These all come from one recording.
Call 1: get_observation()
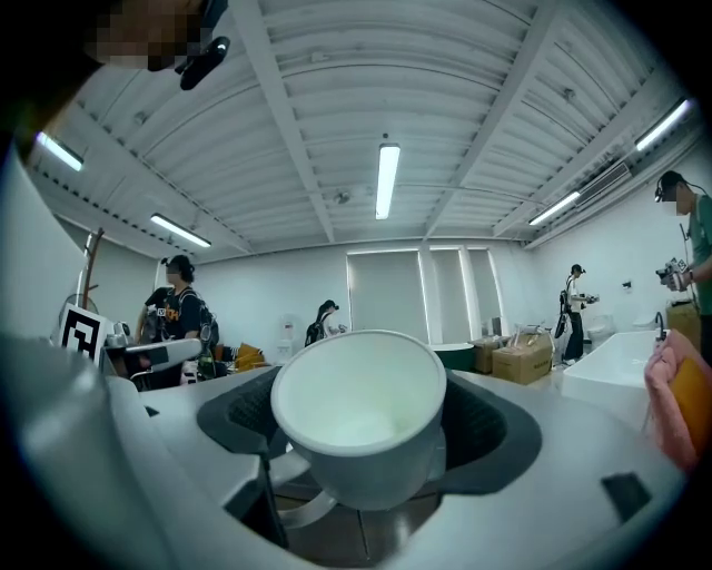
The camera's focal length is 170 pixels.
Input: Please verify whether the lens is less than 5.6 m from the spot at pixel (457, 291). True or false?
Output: true
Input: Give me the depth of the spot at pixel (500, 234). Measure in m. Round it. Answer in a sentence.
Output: Along the camera's viewing axis, the spot at pixel (500, 234) is 3.6 m out.
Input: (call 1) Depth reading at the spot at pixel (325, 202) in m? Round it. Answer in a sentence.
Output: The spot at pixel (325, 202) appears at a camera distance of 2.7 m.
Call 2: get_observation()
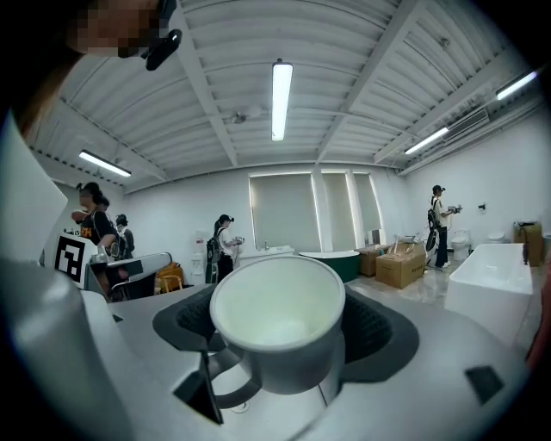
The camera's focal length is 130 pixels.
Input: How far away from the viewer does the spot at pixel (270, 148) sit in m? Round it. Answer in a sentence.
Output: Along the camera's viewing axis, the spot at pixel (270, 148) is 2.9 m out.
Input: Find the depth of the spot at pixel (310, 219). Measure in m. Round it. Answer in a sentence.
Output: The z-distance from the camera to the spot at pixel (310, 219) is 3.5 m.
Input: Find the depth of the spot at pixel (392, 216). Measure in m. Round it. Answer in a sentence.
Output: The depth at the spot at pixel (392, 216) is 3.5 m.
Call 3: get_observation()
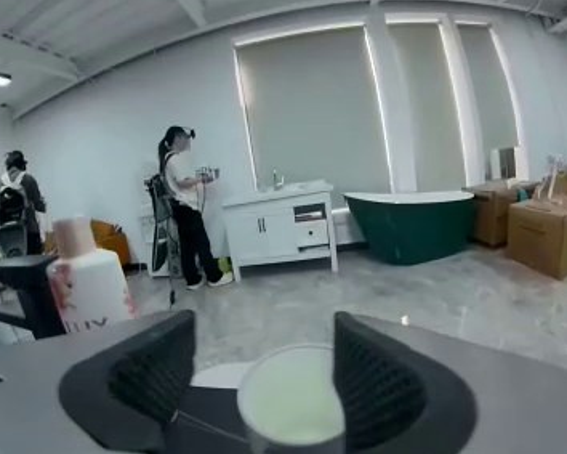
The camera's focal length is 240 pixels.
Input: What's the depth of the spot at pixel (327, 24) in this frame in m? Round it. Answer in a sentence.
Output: In this image, the depth of the spot at pixel (327, 24) is roughly 2.5 m.
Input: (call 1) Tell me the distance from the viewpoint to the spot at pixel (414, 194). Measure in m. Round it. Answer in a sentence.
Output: The picture puts the spot at pixel (414, 194) at a depth of 2.6 m.
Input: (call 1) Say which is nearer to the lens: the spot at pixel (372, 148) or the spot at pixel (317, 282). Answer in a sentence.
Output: Comparing the spot at pixel (372, 148) with the spot at pixel (317, 282), the nearer to the camera is the spot at pixel (372, 148).
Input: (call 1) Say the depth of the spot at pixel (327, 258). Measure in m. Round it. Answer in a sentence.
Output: The range from the camera to the spot at pixel (327, 258) is 3.9 m.
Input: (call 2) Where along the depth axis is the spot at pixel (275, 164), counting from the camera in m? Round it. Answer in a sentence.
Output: The spot at pixel (275, 164) sits 3.5 m from the camera.
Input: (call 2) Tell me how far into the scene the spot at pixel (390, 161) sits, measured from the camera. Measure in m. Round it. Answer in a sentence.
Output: The distance between the lens and the spot at pixel (390, 161) is 3.4 m.
